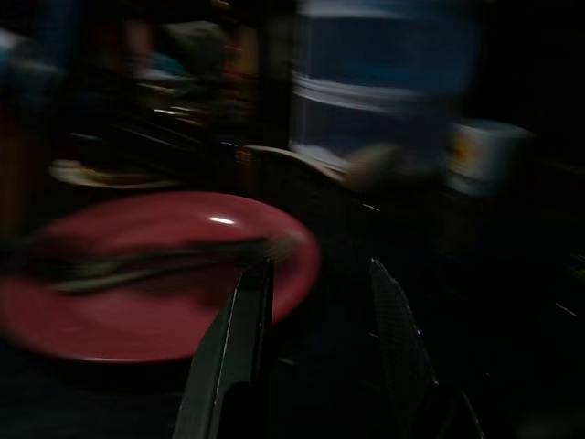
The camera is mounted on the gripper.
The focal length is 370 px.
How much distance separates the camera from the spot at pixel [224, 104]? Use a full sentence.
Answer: The camera is separated from the spot at pixel [224, 104] by 78.1 centimetres.
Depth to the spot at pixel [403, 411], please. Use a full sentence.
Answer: From the viewpoint of this photo, the spot at pixel [403, 411] is 7.6 centimetres away.
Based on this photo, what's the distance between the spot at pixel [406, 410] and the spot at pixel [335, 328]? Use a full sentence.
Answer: From the spot at pixel [406, 410] to the spot at pixel [335, 328] it is 17.3 centimetres.
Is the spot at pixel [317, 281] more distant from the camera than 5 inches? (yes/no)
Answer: Yes
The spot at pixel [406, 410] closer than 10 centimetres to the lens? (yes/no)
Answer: Yes
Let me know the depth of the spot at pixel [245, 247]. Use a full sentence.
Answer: Looking through the camera, the spot at pixel [245, 247] is about 32.1 centimetres away.
